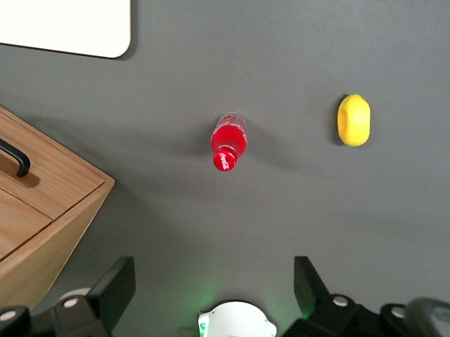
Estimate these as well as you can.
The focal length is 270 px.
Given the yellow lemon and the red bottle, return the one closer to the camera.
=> red bottle
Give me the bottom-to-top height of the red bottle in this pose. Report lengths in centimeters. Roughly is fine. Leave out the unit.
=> 18
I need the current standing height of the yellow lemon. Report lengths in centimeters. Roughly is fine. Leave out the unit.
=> 5
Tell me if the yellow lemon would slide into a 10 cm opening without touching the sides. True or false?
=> True.
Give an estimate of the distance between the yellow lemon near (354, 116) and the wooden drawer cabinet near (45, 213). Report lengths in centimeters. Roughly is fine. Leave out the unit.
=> 48
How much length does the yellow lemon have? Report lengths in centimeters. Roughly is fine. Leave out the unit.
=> 8
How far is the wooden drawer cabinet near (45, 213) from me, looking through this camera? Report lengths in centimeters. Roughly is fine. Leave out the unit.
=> 38
